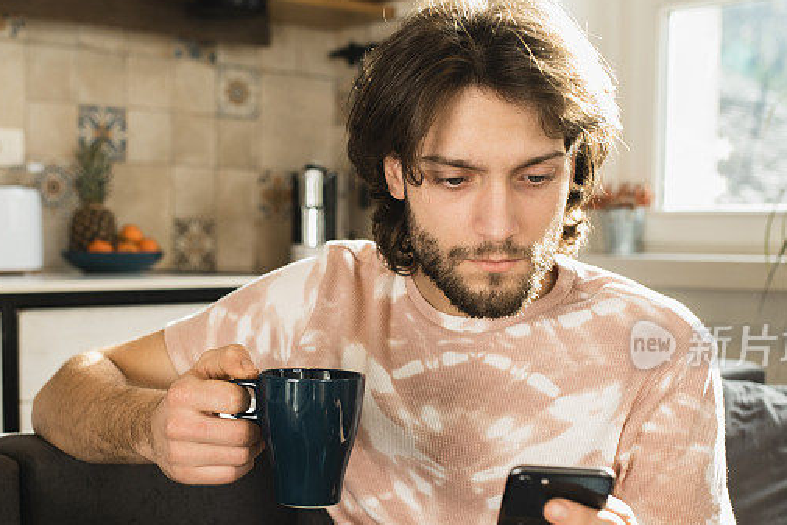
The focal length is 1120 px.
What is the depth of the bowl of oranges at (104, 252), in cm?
323.6
